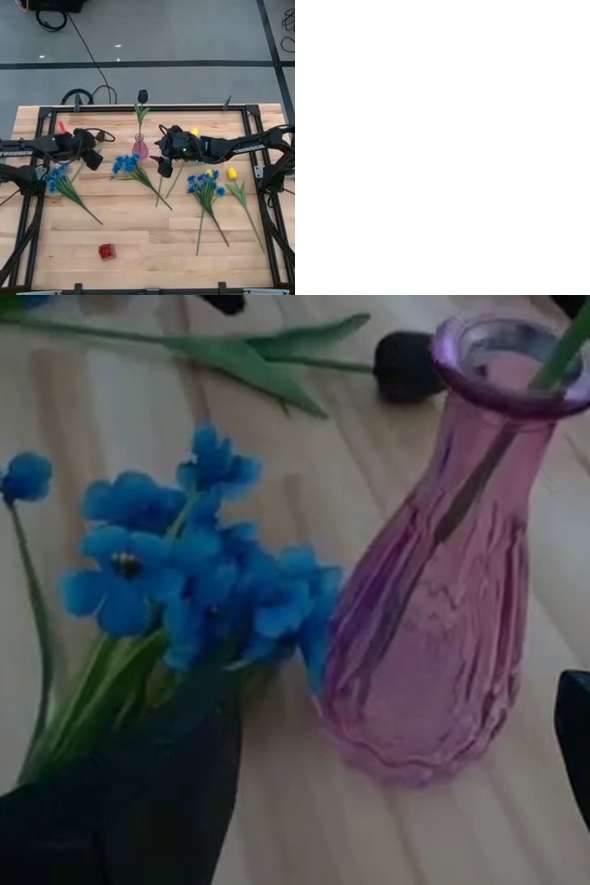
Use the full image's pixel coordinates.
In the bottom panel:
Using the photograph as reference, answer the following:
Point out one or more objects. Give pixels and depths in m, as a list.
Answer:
- pink vase [450, 584]: 0.157 m

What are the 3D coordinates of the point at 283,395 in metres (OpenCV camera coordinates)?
(-0.006, -0.100, 0.336)

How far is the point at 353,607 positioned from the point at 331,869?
8.5 centimetres

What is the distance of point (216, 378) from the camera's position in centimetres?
34.8

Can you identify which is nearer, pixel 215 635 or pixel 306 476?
pixel 215 635

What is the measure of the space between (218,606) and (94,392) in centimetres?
18.1

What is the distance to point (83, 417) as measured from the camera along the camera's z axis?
325 mm

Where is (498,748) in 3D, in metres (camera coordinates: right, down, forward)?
(0.073, 0.056, 0.227)

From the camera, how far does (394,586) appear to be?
16.6 cm

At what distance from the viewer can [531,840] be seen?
0.682 ft

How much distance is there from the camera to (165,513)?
0.24m

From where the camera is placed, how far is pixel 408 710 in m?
0.19

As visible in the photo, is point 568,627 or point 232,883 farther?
point 568,627

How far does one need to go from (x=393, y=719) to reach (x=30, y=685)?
0.430ft

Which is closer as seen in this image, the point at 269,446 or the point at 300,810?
the point at 300,810

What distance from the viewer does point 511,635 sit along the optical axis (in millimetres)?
170

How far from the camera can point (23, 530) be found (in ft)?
0.92

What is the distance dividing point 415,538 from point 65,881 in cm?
11.9
